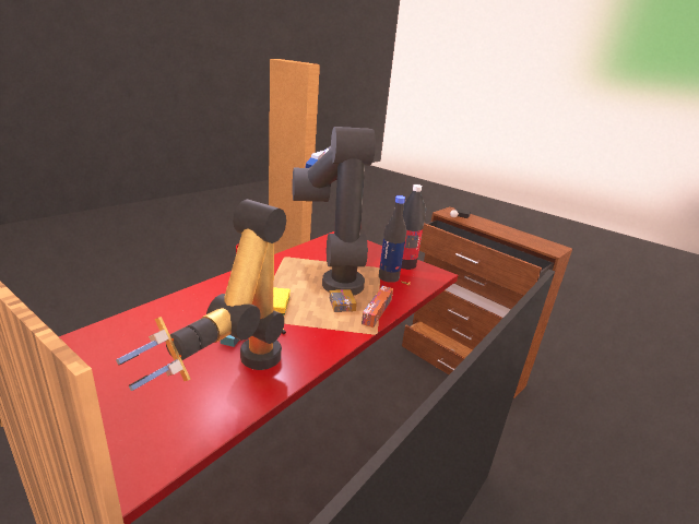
dist the spot at pixel (x=156, y=522) to the spot at pixel (x=371, y=132)? [feet] A rough figure will do. Format: JSON
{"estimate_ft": 5}

Distance between the bottle at (x=414, y=227) and the spot at pixel (x=104, y=395) please
[feet] A rough figure will do. Format: JSON
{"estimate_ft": 4}

What is the depth value of the box at (x=342, y=300)? [feet] A rough figure will do. Format: JSON
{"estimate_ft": 5}

Range to the bottle at (x=414, y=227)? [feet] A rough figure will do. Format: JSON
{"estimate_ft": 5}

Does the spot at pixel (x=372, y=320) appear closer to the camera than the spot at pixel (x=620, y=504) in this picture? Format: JSON
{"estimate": true}

What's the depth of the spot at pixel (x=371, y=132) in this frame? [feet] A rough figure will do. Format: JSON
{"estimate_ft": 4}

The spot at pixel (x=104, y=395) — depth? [feet] A rough figure will do. Format: JSON
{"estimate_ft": 3}

